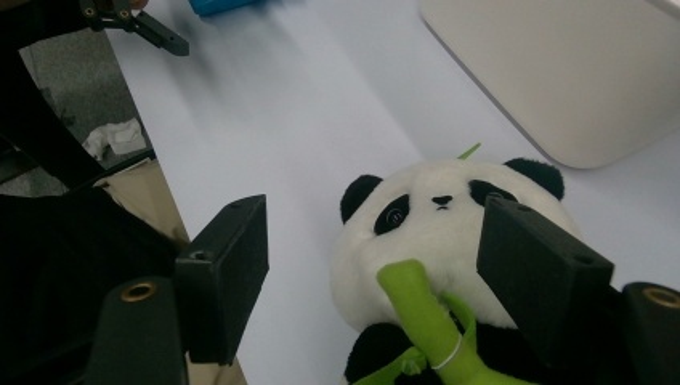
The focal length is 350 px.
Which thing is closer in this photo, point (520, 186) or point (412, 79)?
point (520, 186)

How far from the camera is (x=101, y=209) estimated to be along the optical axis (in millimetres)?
412

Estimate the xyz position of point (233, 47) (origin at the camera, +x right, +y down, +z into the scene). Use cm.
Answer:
(-11.6, -15.9, 38.0)

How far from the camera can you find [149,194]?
42.6 cm

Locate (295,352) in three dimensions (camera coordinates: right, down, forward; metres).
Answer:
(-0.031, 0.114, 0.247)

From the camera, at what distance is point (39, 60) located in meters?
1.40

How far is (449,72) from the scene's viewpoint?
339mm

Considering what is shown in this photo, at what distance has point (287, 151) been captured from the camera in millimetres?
318

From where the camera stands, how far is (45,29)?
1.304ft

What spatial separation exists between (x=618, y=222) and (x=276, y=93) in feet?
1.02

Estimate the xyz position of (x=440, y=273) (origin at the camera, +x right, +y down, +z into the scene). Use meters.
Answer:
(0.044, 0.035, 0.151)

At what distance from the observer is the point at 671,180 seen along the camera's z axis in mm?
272

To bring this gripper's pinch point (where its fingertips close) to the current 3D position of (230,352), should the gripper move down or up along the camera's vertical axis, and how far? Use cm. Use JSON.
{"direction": "down", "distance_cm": 2.6}

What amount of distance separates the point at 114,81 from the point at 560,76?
59.42 inches

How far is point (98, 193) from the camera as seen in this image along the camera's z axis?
0.44 metres

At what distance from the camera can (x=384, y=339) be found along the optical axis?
6.15 inches

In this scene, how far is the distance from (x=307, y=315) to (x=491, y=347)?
0.14 metres

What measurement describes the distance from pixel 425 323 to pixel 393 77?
266 mm

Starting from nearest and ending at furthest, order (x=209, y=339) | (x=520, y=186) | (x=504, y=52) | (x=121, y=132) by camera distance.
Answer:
(x=209, y=339) → (x=520, y=186) → (x=504, y=52) → (x=121, y=132)

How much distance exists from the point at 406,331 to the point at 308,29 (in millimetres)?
341

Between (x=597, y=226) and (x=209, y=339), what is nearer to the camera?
(x=209, y=339)

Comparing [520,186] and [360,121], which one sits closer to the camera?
[520,186]

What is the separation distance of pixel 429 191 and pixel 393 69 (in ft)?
0.68

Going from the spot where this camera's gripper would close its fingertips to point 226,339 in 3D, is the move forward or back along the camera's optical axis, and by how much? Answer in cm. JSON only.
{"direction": "back", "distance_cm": 4.3}

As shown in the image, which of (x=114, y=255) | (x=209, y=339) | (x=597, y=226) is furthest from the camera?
(x=114, y=255)

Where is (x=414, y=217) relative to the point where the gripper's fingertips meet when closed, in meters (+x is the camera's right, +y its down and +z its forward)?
(0.028, 0.006, 0.059)

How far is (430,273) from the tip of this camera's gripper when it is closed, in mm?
58
